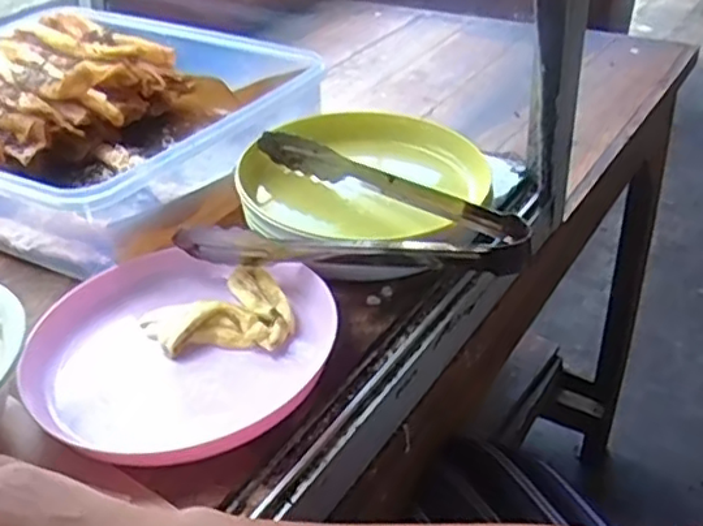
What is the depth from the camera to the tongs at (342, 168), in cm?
49.8
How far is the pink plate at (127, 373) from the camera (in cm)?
44.4
